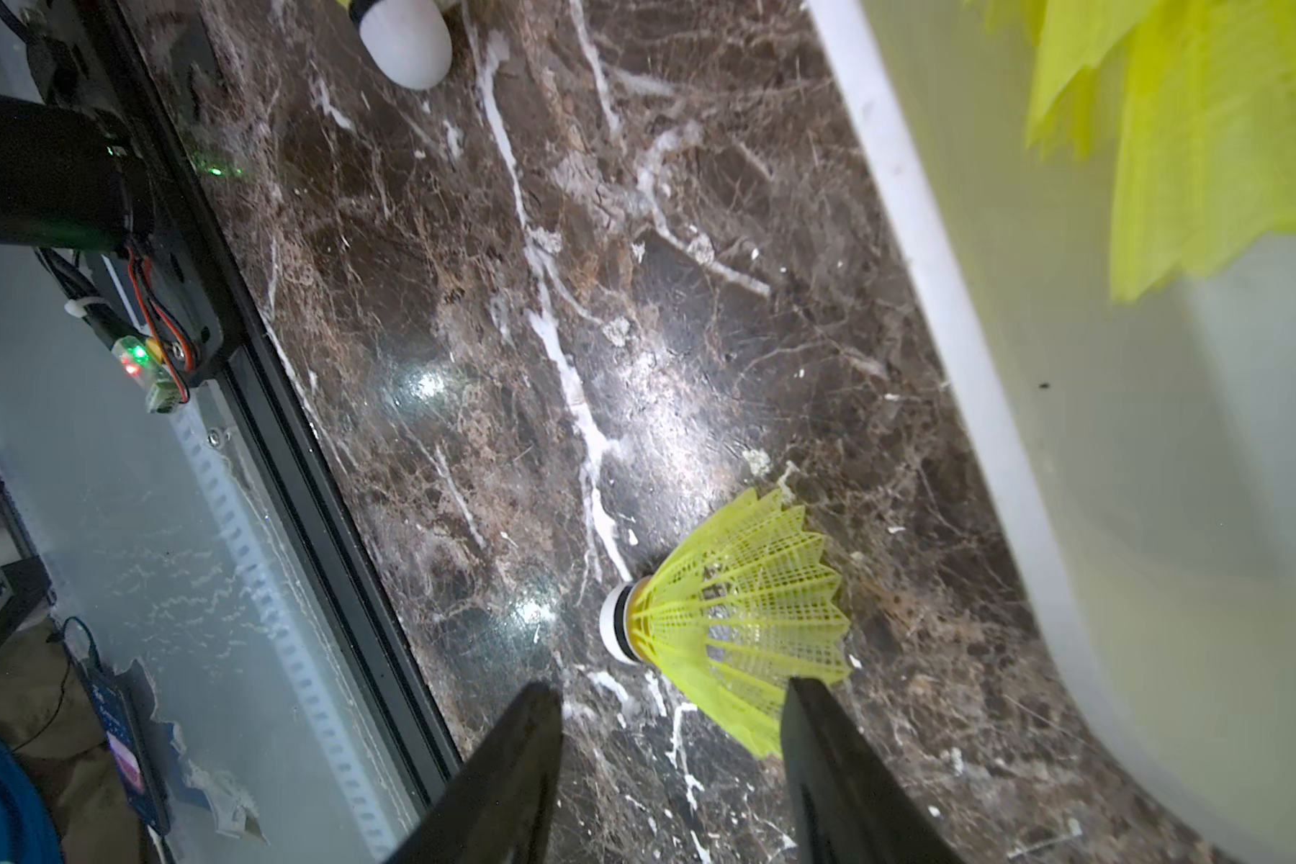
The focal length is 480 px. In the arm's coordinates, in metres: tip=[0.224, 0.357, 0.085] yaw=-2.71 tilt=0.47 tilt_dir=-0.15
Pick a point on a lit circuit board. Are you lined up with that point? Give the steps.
Lit circuit board: at (144, 366)
Going straight down, the gripper lands at: (760, 550)
Offset right in the image ≈ -0.343 m
Offset up in the image ≈ 0.044 m
Image right, in the arm's axes = (cos(yaw), sin(yaw)) = (cos(-2.71), sin(-2.71)) = (-0.908, -0.418)
Image up, in the arm's axes = (-sin(yaw), cos(yaw)) = (0.418, -0.908)
Move = offset right × image right + offset up × image up = -0.343 × (-0.908, -0.418) + 0.044 × (0.418, -0.908) = (0.330, 0.103) m
Goal = tip + move = (0.224, 0.357) + (0.330, 0.103) = (0.554, 0.460) m
Distance to move = √(0.330² + 0.103²) = 0.346 m
Lined up (within 0.02 m)? 0.346 ≥ 0.02, so no
